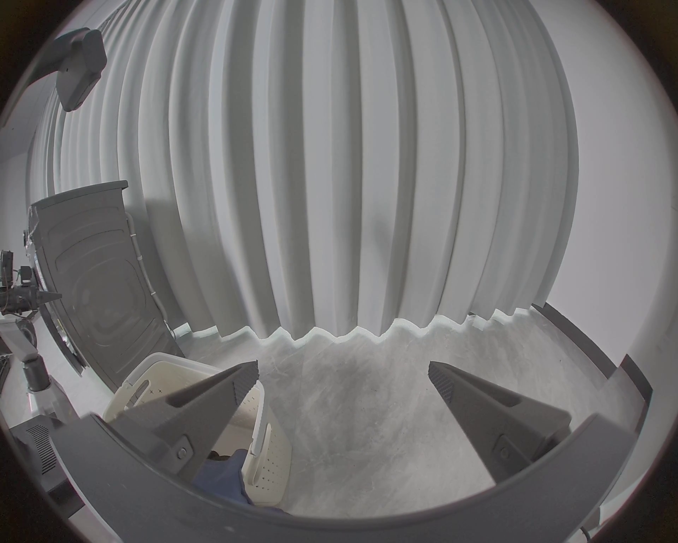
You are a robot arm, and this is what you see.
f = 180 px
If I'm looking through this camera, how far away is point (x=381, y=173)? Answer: Around 583 millimeters.
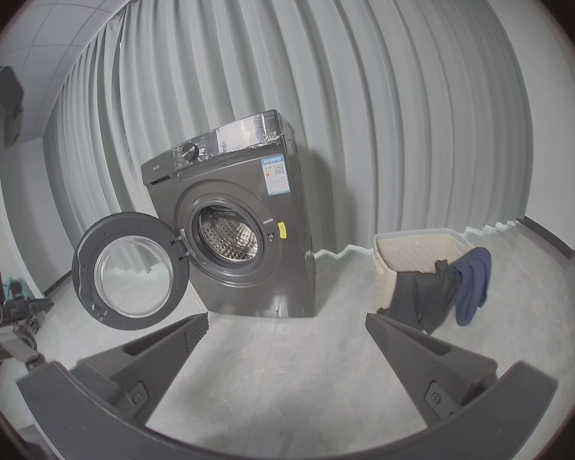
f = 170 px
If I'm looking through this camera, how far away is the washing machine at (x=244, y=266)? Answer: Around 664 millimeters.
